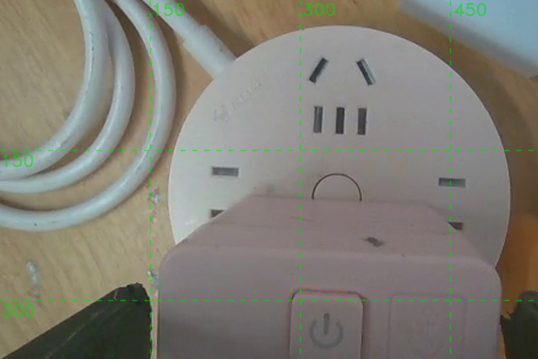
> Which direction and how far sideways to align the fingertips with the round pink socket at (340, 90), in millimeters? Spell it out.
right four millimetres
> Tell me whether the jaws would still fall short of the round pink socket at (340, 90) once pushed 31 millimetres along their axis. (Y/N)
Y
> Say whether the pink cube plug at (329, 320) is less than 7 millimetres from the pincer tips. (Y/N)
N
